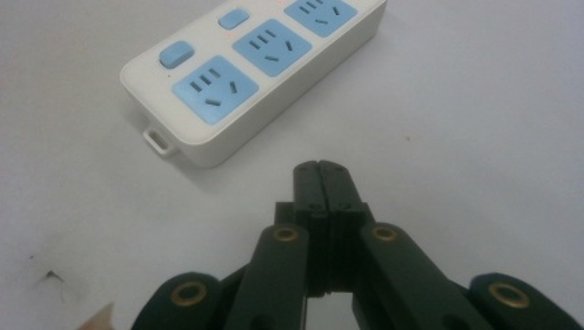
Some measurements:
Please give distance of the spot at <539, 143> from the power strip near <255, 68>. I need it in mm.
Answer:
approx. 177 mm
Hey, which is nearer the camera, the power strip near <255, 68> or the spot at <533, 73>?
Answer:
the power strip near <255, 68>
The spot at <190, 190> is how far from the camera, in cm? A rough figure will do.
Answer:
approx. 16 cm
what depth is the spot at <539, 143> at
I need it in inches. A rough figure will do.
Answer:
approx. 7 in
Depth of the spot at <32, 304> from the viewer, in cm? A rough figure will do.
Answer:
approx. 14 cm
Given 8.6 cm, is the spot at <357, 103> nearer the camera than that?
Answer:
no
